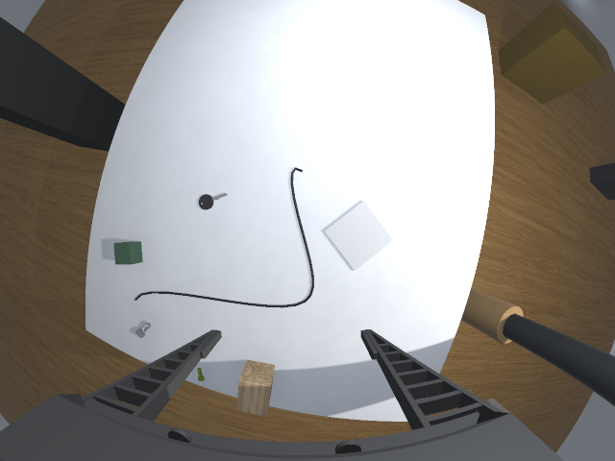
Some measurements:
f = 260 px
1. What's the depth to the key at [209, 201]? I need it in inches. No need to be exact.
Somewhere near 16 inches.
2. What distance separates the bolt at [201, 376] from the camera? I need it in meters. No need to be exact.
Maybe 0.41 meters.
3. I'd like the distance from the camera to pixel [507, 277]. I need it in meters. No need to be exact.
1.29 meters.
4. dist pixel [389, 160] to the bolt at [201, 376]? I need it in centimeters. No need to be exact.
Approximately 53 centimeters.
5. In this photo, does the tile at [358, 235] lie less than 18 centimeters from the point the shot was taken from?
No
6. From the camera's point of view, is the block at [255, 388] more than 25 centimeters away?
Yes
